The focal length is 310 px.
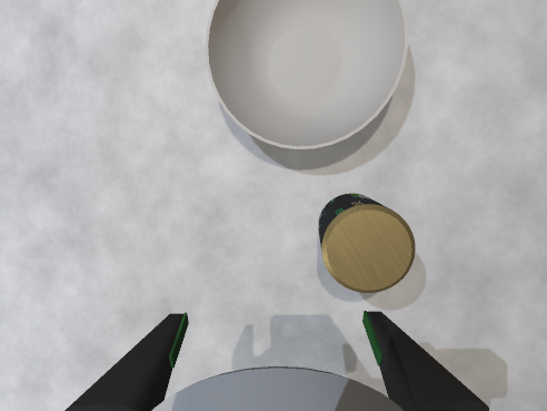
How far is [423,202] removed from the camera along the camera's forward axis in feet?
1.120

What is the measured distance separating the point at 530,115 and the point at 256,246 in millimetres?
326

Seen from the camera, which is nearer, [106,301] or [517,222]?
[517,222]

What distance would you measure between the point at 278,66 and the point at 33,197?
1.146ft

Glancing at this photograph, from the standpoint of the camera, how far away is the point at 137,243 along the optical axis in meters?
0.387

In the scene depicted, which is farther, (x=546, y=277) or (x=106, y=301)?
(x=106, y=301)

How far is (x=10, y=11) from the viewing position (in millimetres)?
369

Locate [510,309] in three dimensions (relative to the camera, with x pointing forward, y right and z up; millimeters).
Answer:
(345, 267, -116)

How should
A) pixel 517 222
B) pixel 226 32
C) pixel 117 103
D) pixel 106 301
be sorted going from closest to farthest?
pixel 226 32
pixel 517 222
pixel 117 103
pixel 106 301

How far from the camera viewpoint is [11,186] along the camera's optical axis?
398mm

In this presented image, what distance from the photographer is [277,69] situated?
13.31 inches

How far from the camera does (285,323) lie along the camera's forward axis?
1.240 feet

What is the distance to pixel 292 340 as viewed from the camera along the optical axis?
380mm

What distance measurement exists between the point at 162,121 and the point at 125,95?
0.182 feet

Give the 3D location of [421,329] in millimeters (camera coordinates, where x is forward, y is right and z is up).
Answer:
(359, 174, -145)

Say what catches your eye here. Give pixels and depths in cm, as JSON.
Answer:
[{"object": "bowl", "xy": [306, 61], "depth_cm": 33.3}, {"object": "can", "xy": [365, 243], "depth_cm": 24.5}]

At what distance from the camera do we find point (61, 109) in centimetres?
37.7

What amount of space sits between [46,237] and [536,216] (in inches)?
23.00
